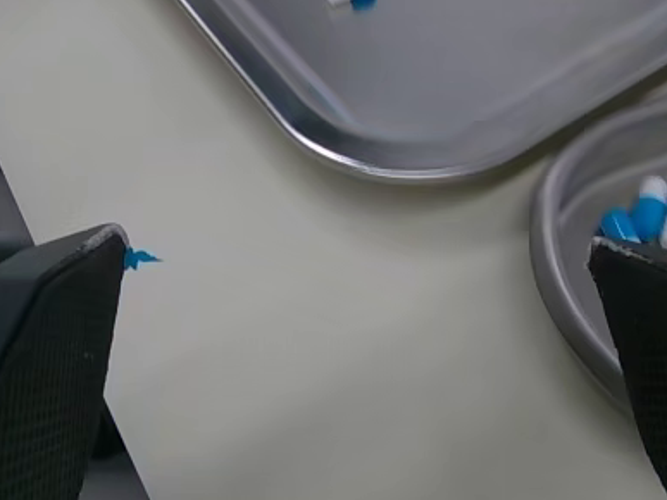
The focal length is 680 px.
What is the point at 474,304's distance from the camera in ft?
0.600

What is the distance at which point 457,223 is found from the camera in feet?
0.642

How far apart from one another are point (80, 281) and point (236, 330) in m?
0.105

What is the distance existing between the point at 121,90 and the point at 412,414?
6.01 inches

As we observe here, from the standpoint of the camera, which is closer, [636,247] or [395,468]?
[636,247]

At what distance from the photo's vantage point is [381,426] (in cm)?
17.0

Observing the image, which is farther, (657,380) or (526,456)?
(526,456)

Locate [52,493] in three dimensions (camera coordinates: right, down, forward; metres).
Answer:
(-0.030, 0.026, 0.073)

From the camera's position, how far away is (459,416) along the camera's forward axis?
0.169 meters

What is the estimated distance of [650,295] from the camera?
0.089 metres

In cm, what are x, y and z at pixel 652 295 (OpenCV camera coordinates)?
(4.1, 0.6, 8.9)

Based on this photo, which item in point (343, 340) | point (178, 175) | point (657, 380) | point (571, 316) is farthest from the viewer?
point (178, 175)

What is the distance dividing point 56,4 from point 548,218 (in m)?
0.214

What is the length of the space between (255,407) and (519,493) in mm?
67

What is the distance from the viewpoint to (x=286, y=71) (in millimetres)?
228

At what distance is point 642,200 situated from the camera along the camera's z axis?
191mm

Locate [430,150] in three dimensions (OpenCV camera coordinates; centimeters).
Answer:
(2.6, -2.7, 18.3)

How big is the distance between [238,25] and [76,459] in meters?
0.172

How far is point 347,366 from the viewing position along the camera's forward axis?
0.584 ft

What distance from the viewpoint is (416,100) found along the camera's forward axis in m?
0.221

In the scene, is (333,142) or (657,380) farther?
(333,142)

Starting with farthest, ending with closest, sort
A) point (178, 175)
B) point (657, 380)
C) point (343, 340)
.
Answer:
point (178, 175) → point (343, 340) → point (657, 380)

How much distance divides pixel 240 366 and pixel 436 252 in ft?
0.206
